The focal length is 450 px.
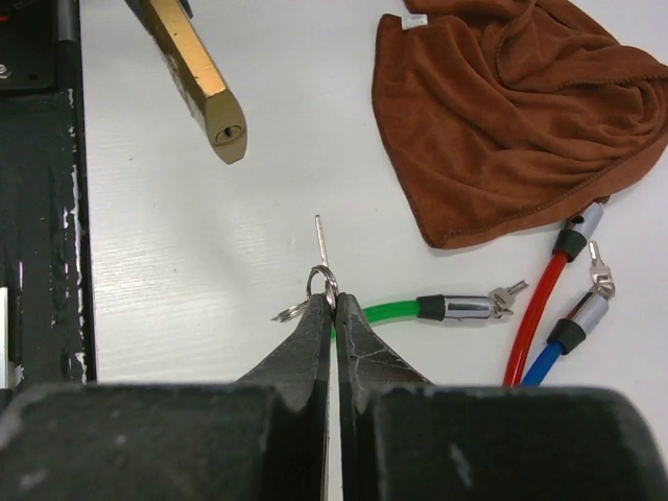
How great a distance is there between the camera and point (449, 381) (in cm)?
35.6

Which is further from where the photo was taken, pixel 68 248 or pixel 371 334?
pixel 68 248

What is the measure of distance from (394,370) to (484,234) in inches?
12.78

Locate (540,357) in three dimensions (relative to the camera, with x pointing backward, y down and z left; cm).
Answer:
(-35.6, 8.5, -16.5)

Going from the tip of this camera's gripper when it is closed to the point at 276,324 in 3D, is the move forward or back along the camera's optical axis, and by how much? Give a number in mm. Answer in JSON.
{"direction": "forward", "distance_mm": 196}

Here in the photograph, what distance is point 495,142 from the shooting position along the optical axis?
41.6cm

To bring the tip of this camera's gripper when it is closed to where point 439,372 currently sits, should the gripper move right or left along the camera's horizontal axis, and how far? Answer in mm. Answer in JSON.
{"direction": "right", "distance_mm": 84}

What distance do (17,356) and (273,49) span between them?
1.058 ft

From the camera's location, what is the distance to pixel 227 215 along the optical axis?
1.191 ft

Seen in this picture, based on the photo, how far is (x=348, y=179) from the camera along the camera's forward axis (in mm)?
391

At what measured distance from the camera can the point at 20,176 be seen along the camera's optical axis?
342 mm

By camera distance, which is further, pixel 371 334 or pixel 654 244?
pixel 654 244

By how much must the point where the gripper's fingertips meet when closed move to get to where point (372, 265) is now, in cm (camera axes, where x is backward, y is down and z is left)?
(-22.3, -0.5, -3.1)

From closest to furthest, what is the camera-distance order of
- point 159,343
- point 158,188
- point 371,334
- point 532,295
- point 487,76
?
point 371,334, point 159,343, point 158,188, point 532,295, point 487,76

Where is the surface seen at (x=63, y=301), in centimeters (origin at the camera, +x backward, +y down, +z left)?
(-32.4, 3.6, 19.4)

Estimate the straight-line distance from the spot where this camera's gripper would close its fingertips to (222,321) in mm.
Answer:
211

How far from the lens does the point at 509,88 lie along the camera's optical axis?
0.43 m

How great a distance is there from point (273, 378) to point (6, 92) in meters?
0.40

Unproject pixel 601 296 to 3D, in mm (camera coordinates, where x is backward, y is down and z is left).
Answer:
(-376, 39, -226)

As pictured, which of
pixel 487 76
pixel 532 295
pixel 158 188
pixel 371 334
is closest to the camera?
pixel 371 334

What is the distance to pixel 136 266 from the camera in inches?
13.38

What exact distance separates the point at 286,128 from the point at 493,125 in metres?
0.19

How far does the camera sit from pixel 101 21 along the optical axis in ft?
1.29

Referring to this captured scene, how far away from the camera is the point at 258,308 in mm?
346

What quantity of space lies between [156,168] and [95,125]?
61mm

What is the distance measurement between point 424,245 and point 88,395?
36.4cm

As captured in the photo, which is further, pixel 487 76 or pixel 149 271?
pixel 487 76
